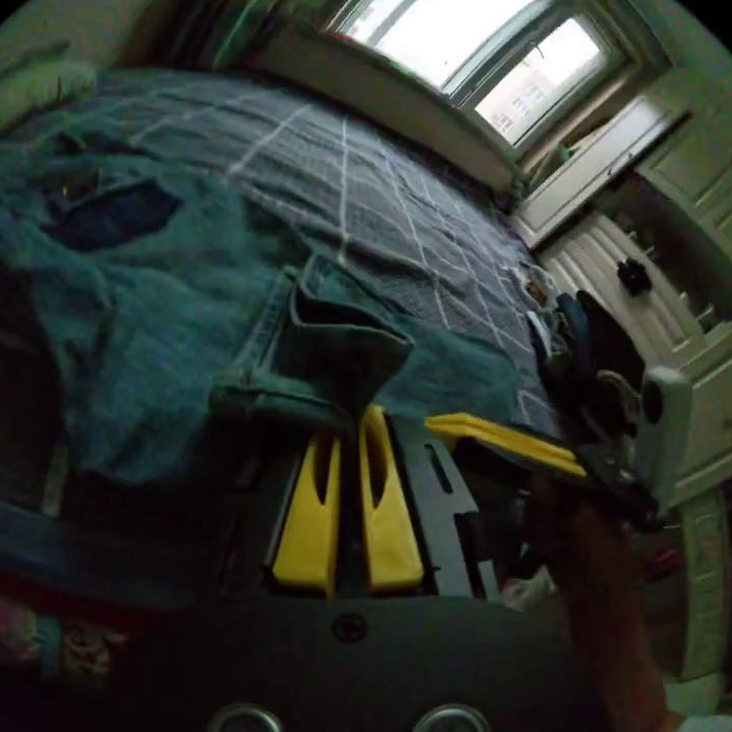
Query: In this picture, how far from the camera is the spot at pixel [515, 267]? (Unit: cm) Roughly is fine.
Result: Maybe 119 cm.
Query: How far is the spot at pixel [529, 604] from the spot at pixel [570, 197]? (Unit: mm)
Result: About 2066 mm, straight-line.
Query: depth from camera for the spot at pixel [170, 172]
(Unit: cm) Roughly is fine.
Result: It's roughly 24 cm from the lens.
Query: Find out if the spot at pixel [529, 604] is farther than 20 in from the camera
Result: nope
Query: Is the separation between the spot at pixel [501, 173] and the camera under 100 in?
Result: yep
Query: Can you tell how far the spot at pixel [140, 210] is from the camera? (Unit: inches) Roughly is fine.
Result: About 8 in.
